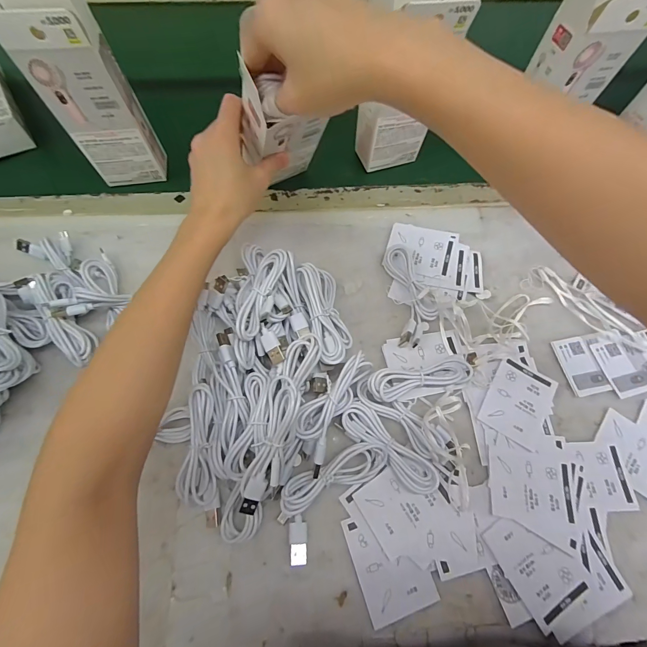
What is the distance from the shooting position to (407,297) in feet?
1.117

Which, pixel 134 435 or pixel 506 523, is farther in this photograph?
pixel 506 523

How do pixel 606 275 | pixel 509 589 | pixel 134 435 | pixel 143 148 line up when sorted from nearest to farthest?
pixel 606 275 < pixel 134 435 < pixel 509 589 < pixel 143 148

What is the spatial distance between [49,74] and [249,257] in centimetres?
22.5

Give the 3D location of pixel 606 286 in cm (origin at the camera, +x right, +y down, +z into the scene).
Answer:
(14.1, -1.9, 16.4)

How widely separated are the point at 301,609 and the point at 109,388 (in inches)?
8.28

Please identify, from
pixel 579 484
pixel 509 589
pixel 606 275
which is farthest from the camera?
pixel 579 484

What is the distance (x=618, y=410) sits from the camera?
0.303m

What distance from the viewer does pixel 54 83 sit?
0.286 metres

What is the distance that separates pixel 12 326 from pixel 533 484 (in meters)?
0.475

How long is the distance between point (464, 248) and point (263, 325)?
0.235 meters

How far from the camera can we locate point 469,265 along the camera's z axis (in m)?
0.354

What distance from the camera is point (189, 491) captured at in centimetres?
26.2

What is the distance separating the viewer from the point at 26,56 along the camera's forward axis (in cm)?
26.5

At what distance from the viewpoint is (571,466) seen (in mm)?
285

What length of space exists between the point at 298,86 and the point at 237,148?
0.386 ft

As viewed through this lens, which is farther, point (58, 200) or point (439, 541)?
point (58, 200)

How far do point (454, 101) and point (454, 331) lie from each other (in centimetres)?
21.8

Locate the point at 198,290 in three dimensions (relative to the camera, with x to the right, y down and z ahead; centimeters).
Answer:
(-9.7, -2.7, 25.9)

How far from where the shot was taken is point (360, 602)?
251 millimetres

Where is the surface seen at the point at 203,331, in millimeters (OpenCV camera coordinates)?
(-108, 7, 301)

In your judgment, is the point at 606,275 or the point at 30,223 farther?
the point at 30,223

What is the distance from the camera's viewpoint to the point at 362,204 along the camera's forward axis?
0.390 m
